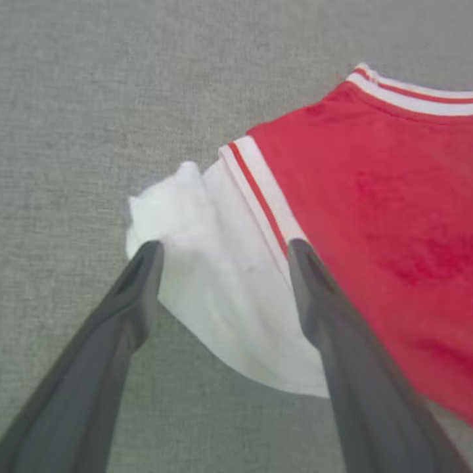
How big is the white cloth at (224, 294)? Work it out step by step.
Actual span ~ 10.7 cm
Edge pixels: (161, 181), (277, 388)
Apparent span = sqrt((277 - 161)**2 + (388 - 181)**2) = 237 px
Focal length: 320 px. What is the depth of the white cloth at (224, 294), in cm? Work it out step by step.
Depth = focal length * actual span / apparent span = 320 * 10.7 / 237 = 14.4 cm
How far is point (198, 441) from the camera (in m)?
0.131
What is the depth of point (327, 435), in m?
0.140
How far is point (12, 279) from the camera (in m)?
0.132
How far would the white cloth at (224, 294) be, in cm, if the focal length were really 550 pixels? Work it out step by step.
Depth = focal length * actual span / apparent span = 550 * 10.7 / 237 = 24.8 cm
